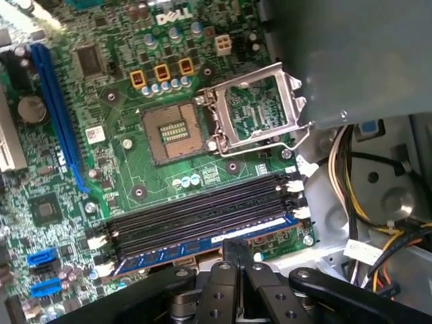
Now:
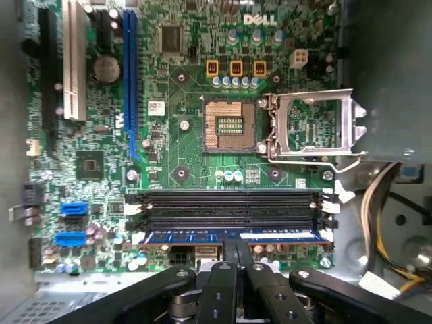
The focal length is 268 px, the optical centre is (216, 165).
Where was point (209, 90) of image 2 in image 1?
[143, 102]
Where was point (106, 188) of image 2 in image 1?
[68, 228]
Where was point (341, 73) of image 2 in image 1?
[273, 46]
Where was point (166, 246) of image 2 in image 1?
[141, 270]
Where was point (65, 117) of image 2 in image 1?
[2, 169]
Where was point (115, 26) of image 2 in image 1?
[26, 64]
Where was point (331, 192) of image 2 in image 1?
[294, 169]
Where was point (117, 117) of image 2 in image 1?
[58, 154]
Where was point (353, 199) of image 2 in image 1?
[319, 170]
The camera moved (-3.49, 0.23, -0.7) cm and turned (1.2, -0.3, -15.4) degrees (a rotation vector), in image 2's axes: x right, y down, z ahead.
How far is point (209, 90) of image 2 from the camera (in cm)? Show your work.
Match in image 1: (143, 102)
Lens distortion: small
Corrected for the turn = (143, 102) rotated by (-1.2, 0.3, 15.4) degrees = (163, 91)
Shift in x = 163 - 209 = -46 px
Pixels from centre = 163 - 216 = -53 px
Depth = (focal length × move right - pixels from centre × move ahead) / shift = (268 × (-3.49) - (-53) × (-0.7)) / (-46) = (-935.32 - 37.1) / (-46) = -972.42 / (-46) = 21.1 cm
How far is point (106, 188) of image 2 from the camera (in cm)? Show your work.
Match in image 1: (68, 228)
Lens distortion: small
Corrected for the turn = (68, 228) rotated by (-1.2, 0.3, 15.4) degrees = (57, 192)
Shift in x = 57 - 106 = -49 px
Pixels from centre = 57 - 216 = -159 px
Depth = (focal length × move right - pixels from centre × move ahead) / shift = (268 × (-3.49) - (-159) × (-0.7)) / (-49) = (-935.32 - 111.3) / (-49) = -1046.62 / (-49) = 21.4 cm
